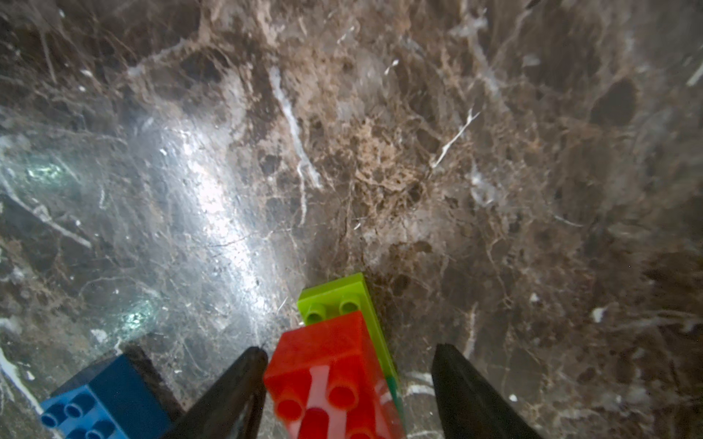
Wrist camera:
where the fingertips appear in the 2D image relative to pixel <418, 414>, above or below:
Above
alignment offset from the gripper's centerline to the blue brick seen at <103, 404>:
Left 12 centimeters / down 4 centimeters
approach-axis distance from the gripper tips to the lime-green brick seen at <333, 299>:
2 centimeters
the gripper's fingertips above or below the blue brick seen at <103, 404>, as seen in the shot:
Above
